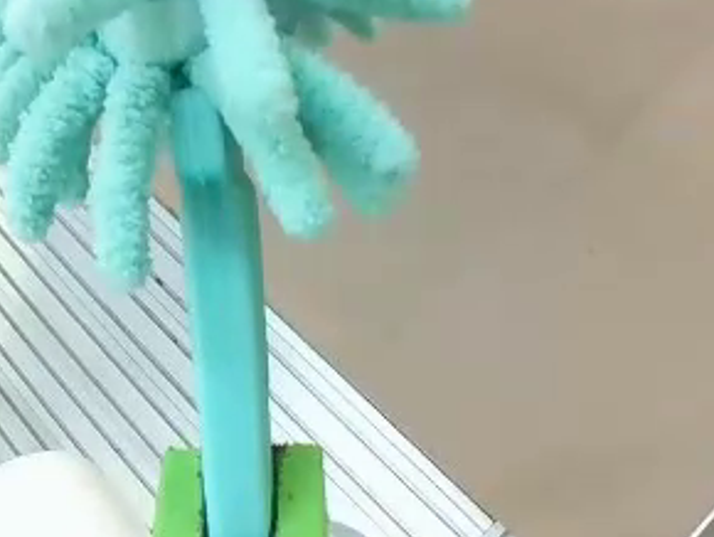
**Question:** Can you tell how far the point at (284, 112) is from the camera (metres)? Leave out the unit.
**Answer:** 0.093

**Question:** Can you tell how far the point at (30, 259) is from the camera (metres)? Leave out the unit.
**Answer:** 0.921

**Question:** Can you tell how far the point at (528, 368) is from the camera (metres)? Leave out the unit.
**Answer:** 0.607

